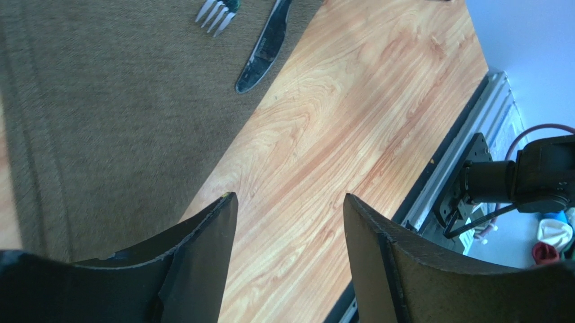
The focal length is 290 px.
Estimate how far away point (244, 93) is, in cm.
24.6
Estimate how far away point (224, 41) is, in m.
0.24
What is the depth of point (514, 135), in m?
0.60
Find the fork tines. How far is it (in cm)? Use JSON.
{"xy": [225, 23], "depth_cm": 23.7}
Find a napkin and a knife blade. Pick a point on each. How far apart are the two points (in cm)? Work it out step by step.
Napkin: pixel (101, 121), depth ≈ 18.5 cm
Knife blade: pixel (262, 50), depth ≈ 25.5 cm
Offset across the image ≈ 11.9 cm
Depth offset = 25.5 − 18.5 = 7.0 cm
Distance = √(offset across the image² + depth offset²) = √(11.9² + 7.0²) = 13.8 cm
